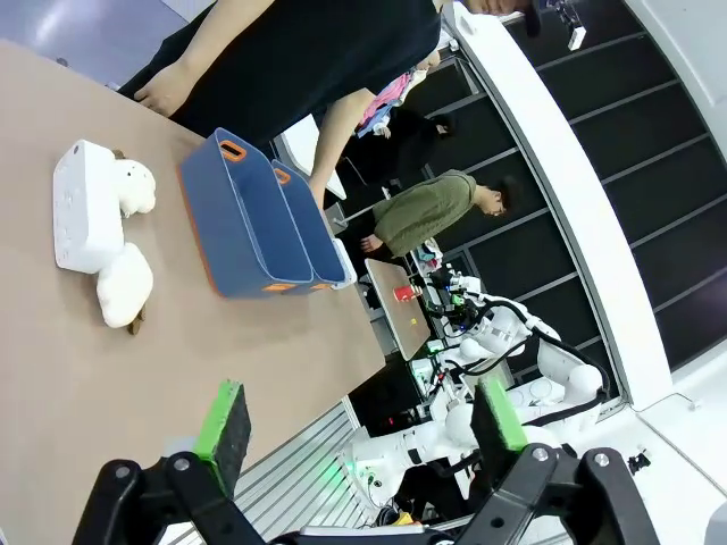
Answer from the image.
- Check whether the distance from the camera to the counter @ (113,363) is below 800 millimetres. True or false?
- True
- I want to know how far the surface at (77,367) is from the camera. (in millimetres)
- About 324 millimetres from the camera.
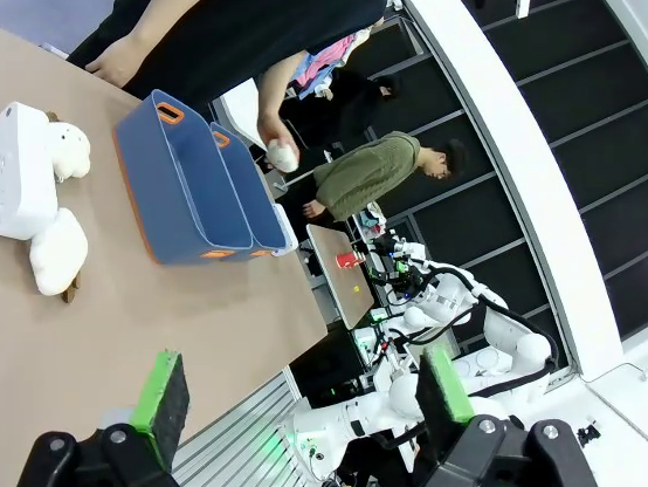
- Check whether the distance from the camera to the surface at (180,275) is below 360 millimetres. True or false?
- False
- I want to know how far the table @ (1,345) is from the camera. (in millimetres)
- About 297 millimetres from the camera.
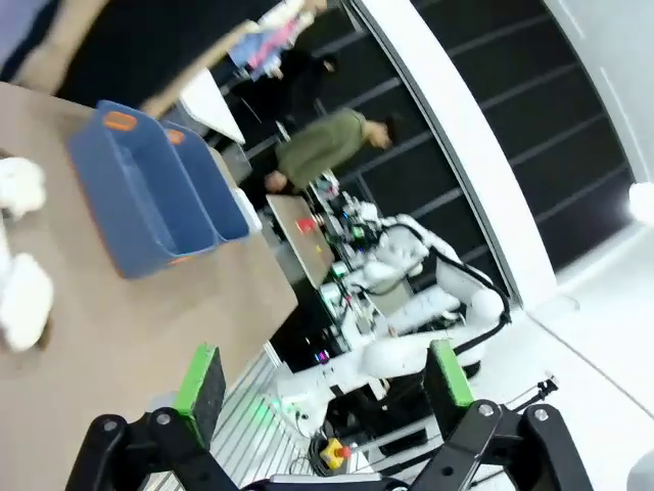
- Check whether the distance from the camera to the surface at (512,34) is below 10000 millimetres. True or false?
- True
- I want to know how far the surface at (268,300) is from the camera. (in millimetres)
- About 984 millimetres from the camera.
